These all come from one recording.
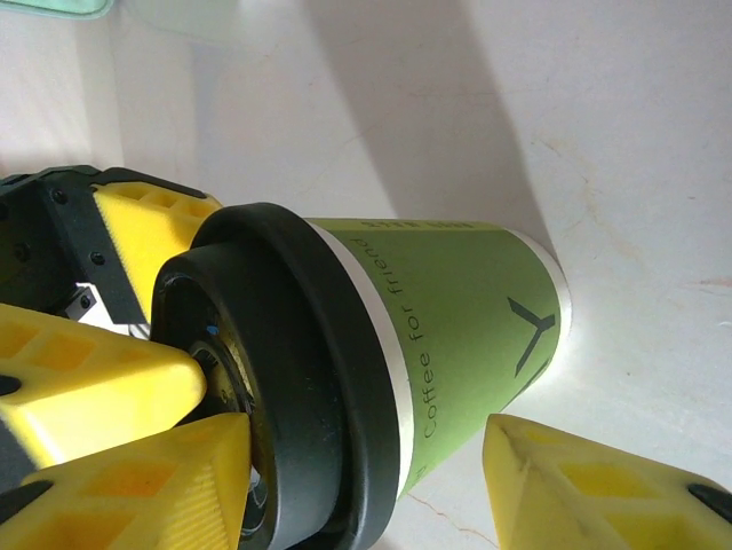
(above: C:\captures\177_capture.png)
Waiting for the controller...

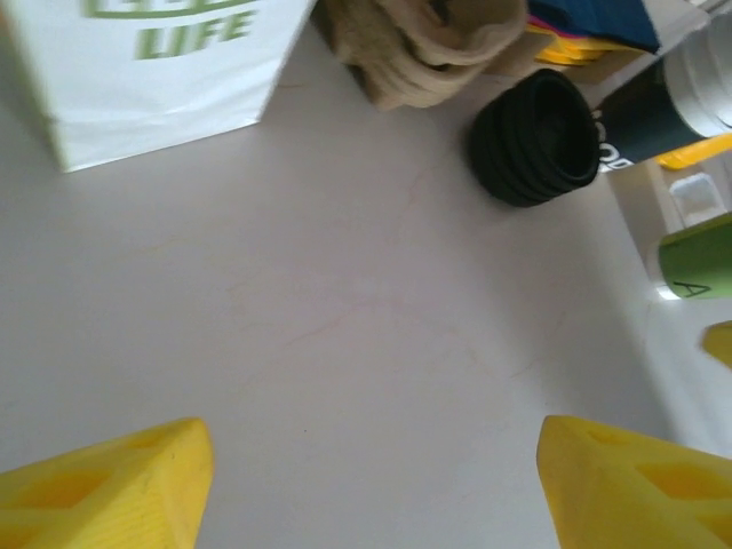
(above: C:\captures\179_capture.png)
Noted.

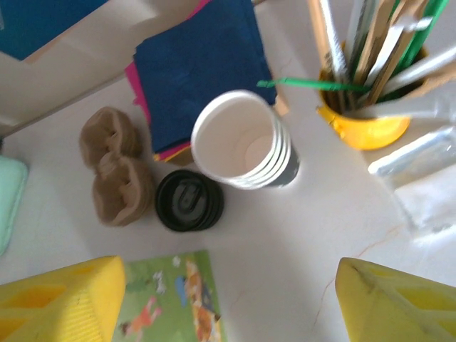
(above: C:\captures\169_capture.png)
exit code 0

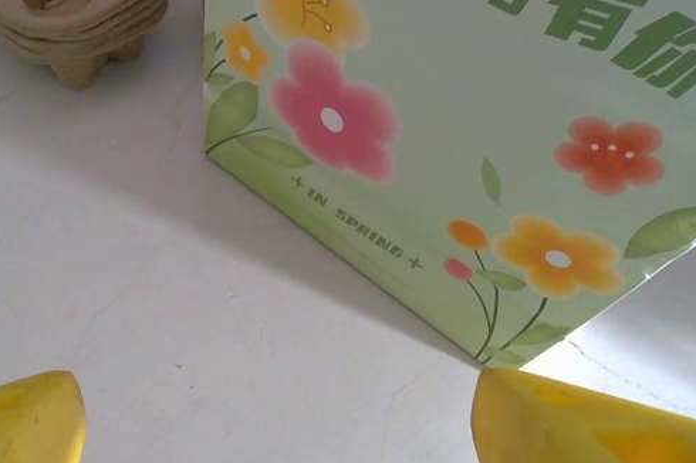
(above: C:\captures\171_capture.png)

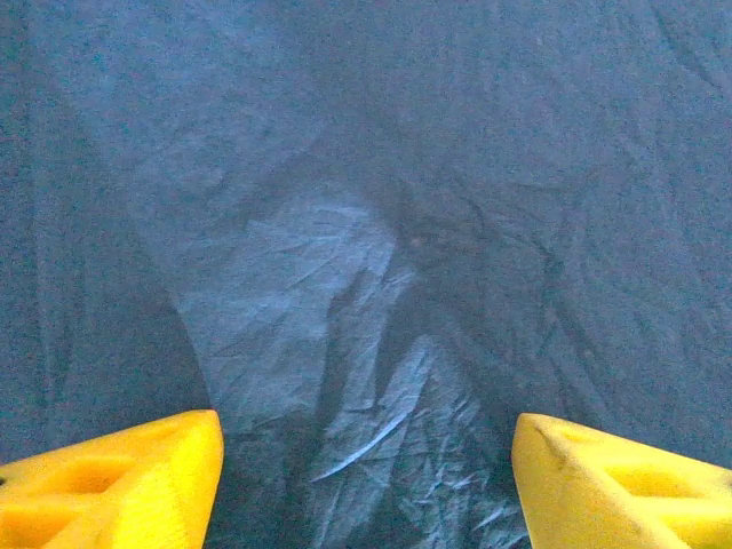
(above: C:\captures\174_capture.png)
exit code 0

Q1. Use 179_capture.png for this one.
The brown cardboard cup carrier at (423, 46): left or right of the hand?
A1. Right.

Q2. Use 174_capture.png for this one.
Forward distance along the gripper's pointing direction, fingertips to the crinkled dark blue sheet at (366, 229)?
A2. About 0.022 meters.

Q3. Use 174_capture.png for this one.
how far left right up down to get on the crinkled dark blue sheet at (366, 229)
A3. Left 0.001 meters, up 0.037 meters.

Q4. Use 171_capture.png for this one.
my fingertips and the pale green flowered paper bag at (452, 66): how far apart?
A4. About 0.132 meters.

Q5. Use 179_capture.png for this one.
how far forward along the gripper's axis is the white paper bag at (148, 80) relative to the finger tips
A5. About 0.125 meters.

